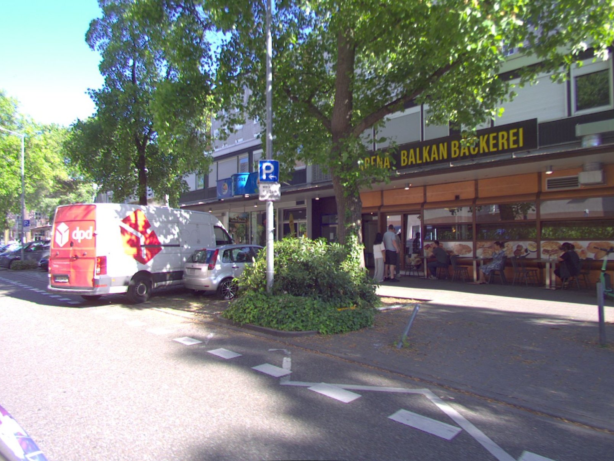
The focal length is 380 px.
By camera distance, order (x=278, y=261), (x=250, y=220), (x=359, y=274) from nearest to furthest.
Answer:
(x=278, y=261) → (x=359, y=274) → (x=250, y=220)

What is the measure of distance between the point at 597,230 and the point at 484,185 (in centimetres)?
382

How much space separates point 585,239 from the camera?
1082cm

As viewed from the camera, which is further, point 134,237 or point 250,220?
point 250,220

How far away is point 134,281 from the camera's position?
9.76 m

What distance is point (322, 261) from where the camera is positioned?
7.23m

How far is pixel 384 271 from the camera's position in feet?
43.4

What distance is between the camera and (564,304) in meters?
8.71

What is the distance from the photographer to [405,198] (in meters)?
15.0

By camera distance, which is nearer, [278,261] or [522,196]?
[278,261]

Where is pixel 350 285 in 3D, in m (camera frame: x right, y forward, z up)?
(0.84, 7.32, -1.03)

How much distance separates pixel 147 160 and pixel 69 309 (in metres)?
8.32

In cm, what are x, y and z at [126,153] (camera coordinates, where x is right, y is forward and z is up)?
(-734, 1552, 305)

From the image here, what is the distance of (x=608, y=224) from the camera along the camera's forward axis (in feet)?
40.5

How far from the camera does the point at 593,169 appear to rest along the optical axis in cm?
1035

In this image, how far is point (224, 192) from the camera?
790 inches

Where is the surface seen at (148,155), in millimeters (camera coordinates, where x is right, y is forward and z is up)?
(-7060, 17000, 3236)

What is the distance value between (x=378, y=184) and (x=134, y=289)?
6661 mm

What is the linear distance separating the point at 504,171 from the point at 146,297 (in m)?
11.1

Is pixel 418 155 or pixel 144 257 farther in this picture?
pixel 418 155

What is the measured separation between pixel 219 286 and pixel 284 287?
331cm

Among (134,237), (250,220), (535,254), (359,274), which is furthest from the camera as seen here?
(250,220)

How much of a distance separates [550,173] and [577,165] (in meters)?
0.72
